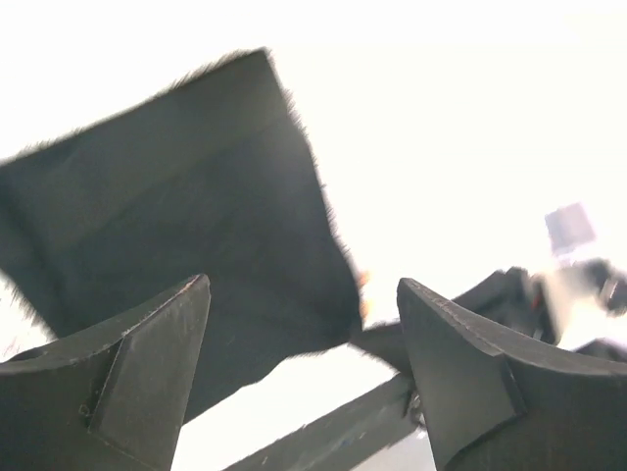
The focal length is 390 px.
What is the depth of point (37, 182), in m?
0.18
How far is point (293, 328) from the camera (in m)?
0.32
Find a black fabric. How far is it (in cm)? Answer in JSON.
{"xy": [197, 182], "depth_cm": 21.9}
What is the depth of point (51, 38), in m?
0.17
